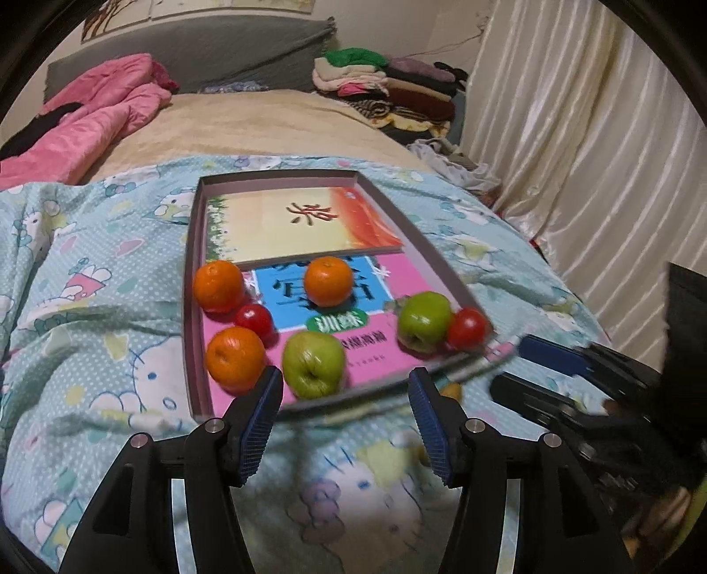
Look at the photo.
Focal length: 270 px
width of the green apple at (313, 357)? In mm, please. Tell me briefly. The breadth of the green apple at (313, 357) is about 35mm.
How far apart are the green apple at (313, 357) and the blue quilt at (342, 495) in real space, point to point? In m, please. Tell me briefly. The estimated distance from the blue quilt at (342, 495) to the green apple at (313, 357) is 0.087m.
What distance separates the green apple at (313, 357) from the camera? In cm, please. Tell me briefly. The green apple at (313, 357) sits 14.4cm from the camera.
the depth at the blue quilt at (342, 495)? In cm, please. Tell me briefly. The blue quilt at (342, 495) appears at a camera distance of 13.3cm.
